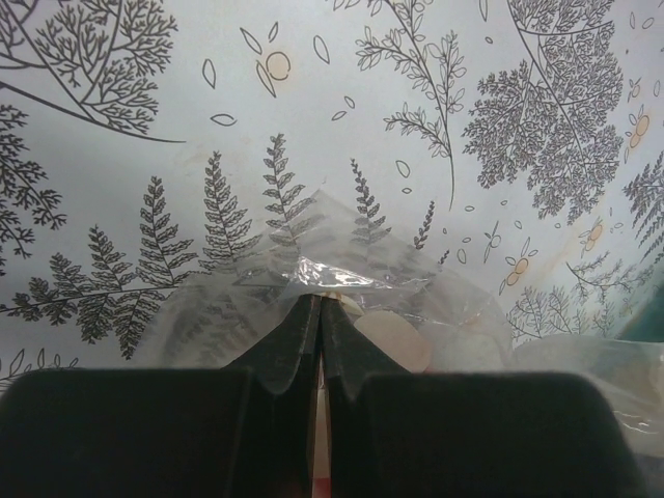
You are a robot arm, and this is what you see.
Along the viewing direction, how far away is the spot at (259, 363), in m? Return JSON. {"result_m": 0.082}
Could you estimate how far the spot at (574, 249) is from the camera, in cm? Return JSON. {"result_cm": 22.9}
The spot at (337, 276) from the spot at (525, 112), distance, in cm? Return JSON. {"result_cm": 10.3}
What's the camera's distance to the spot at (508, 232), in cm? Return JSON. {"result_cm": 19.4}
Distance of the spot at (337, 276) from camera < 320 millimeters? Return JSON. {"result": true}
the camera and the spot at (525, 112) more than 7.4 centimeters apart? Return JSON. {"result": true}
